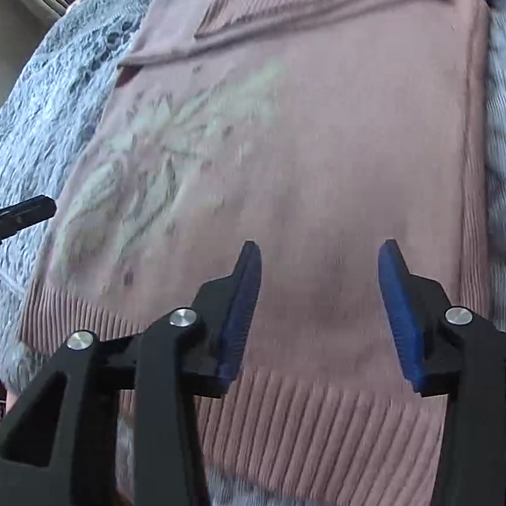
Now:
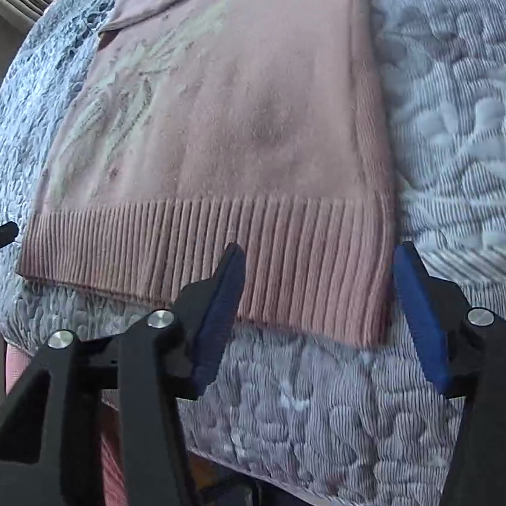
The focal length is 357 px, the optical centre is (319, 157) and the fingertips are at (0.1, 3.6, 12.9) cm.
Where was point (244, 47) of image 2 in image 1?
[301, 162]
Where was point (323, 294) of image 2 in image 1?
[380, 487]
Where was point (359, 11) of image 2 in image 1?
[473, 168]
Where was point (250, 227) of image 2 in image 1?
[303, 414]
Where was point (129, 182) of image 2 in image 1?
[148, 301]
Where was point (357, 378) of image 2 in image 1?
out of view
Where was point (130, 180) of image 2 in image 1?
[149, 299]
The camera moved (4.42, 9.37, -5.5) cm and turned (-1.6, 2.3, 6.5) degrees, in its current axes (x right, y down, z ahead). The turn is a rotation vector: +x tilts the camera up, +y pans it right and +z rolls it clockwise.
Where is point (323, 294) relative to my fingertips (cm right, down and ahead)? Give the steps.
Match in image 1: (380, 487)
Lens distortion: too large to triangulate
Depth by eye: about 18.2 cm
Right of the camera: about 0.2 cm
Down from the camera: about 7.4 cm
Offset = (right, down, depth) - fingertips = (0.2, 7.4, 18.2) - (0.1, 3.6, 12.9) = (0.1, 3.8, 5.3) cm
Would the fingertips close on that exact spot? no
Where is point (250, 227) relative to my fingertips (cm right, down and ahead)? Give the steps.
Match in image 1: (303, 414)
Lens distortion: too large to triangulate
Depth by eye: about 21.7 cm
Right of the camera: about -4.3 cm
Down from the camera: about 4.4 cm
Offset = (right, down, depth) - fingertips = (-4.3, 4.4, 21.7) - (0.1, 3.6, 12.9) = (-4.4, 0.8, 8.8) cm
Would the fingertips close on that exact spot? no
